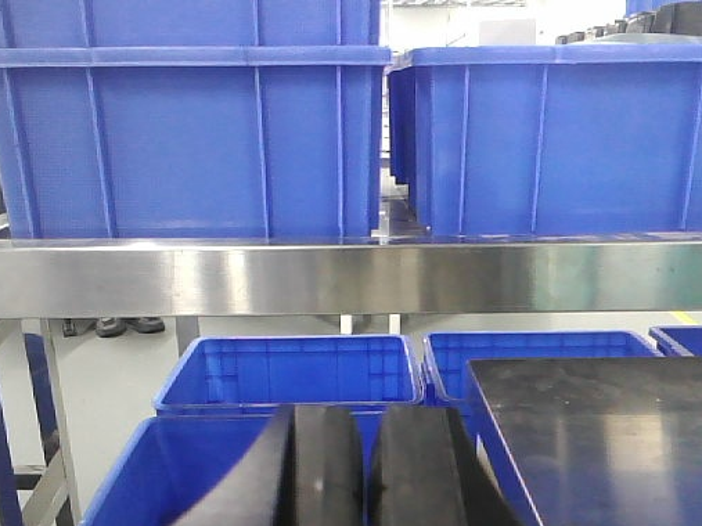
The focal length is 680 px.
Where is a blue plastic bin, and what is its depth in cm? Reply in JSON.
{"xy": [223, 141], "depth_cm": 57.3}
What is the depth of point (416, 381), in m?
1.204
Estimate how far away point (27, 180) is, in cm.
56.4
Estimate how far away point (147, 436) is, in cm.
96.8
